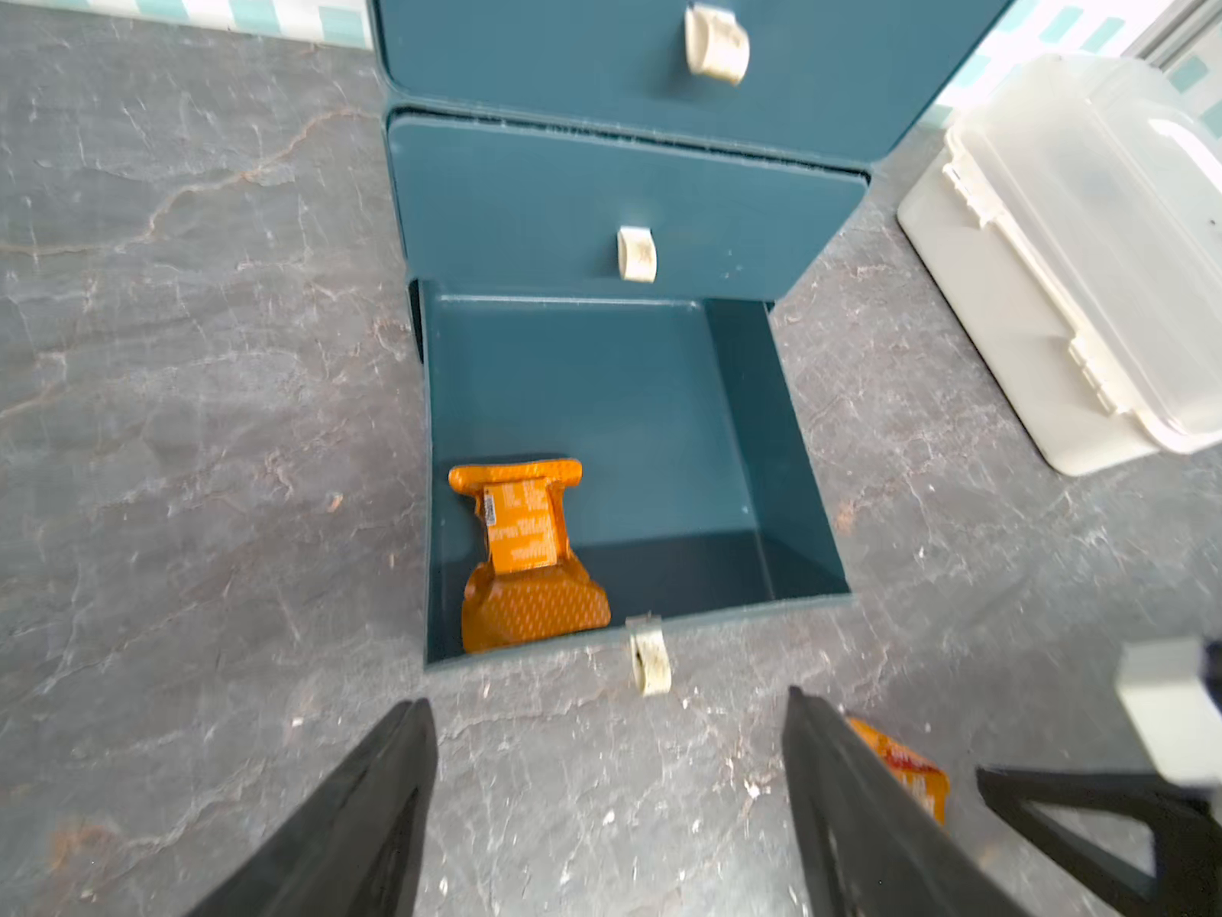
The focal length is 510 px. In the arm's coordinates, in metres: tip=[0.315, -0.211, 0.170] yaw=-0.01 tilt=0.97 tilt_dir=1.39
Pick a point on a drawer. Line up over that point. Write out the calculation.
Drawer: pixel (851, 65)
Going straight down, the gripper lands at: (516, 731)
Error right in the picture ≈ 0.077 m
Error up in the picture ≈ 0.184 m
Picture right, in the arm's axes = (cos(yaw), sin(yaw)) = (cos(-0.01), sin(-0.01)) = (1.000, -0.010)
Picture up, in the arm's axes = (-sin(yaw), cos(yaw)) = (0.010, 1.000)
Move = error right * picture right + error up * picture up = 0.077 * (1.000, -0.010) + 0.184 * (0.010, 1.000) = (0.079, 0.183) m
New position = tip + move = (0.315, -0.211) + (0.079, 0.183) = (0.394, -0.028) m
Distance to move = sqrt(0.079^2 + 0.183^2) = 0.199 m
Lined up already (within 0.02 m)? 0.199 >= 0.02, so no
